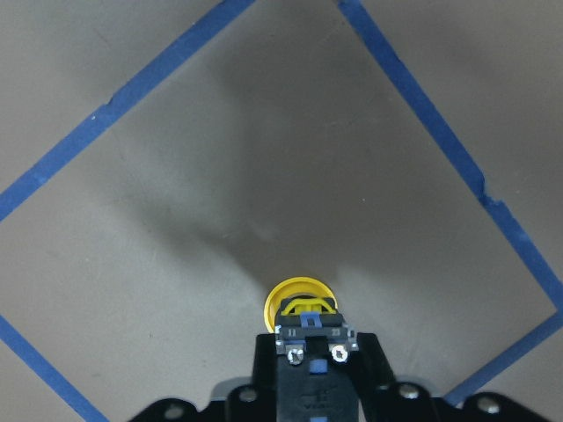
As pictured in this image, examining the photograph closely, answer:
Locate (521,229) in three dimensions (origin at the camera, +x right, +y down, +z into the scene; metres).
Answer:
(0.127, 0.009, 0.218)

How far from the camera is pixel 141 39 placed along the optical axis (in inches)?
7.61

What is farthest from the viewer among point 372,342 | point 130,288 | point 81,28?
point 130,288

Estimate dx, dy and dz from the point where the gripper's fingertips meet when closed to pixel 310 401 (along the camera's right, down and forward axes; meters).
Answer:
(-0.003, 0.008, -0.018)

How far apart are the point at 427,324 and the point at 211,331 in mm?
118

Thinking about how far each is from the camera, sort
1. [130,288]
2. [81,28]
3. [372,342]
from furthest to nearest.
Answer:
1. [130,288]
2. [81,28]
3. [372,342]

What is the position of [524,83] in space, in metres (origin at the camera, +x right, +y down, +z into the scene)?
(0.122, -0.066, 0.206)

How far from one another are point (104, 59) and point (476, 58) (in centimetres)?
18.1

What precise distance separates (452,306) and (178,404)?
16.8cm

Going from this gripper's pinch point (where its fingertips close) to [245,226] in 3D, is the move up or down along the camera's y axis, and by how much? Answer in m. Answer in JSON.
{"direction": "up", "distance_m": 0.050}

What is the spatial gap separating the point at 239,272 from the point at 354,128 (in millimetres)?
95

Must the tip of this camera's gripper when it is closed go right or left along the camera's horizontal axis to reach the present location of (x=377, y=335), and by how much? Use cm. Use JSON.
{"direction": "right", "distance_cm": 3.9}

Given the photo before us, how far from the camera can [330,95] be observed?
202 mm

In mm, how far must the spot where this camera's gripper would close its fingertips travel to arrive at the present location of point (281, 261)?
64

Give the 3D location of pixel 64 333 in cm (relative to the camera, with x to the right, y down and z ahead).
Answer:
(-11.6, 6.4, 21.5)

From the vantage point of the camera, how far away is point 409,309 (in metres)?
0.223

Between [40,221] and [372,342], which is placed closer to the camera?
[372,342]

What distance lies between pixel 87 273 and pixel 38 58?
107mm

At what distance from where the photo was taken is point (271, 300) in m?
0.214

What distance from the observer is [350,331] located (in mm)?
156

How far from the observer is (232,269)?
214mm

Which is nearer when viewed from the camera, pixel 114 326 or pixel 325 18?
pixel 325 18

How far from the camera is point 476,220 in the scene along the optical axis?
216mm

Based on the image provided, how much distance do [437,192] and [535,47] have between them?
8.6cm

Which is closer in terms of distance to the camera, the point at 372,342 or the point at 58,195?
the point at 372,342

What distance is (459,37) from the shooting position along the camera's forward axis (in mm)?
200

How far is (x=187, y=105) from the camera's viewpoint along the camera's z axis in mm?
199
